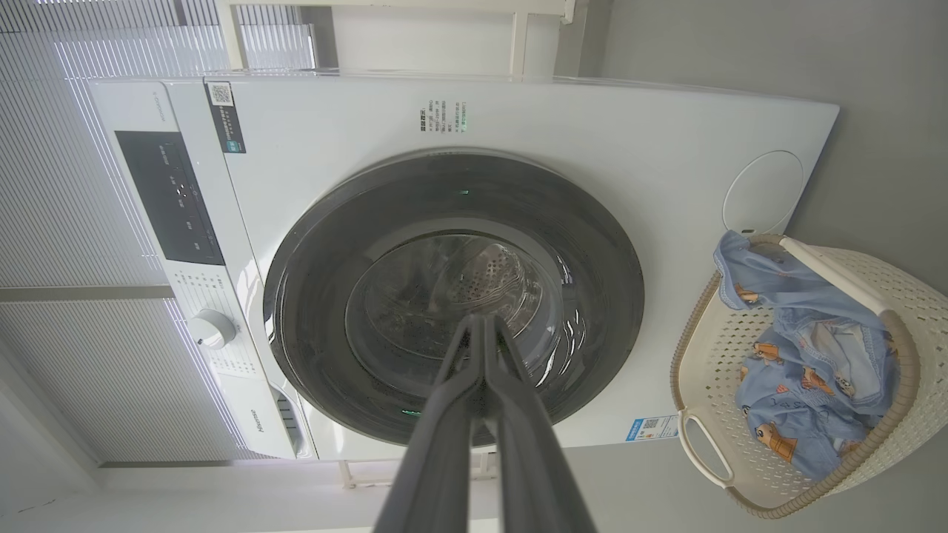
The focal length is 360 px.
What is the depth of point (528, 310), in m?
0.53
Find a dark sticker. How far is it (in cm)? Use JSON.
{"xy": [227, 114], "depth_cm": 33.9}
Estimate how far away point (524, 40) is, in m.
0.99
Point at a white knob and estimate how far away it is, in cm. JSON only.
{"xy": [210, 327], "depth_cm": 45.6}
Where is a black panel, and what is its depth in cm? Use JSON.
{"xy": [170, 195], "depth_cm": 37.8}
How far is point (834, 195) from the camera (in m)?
0.42
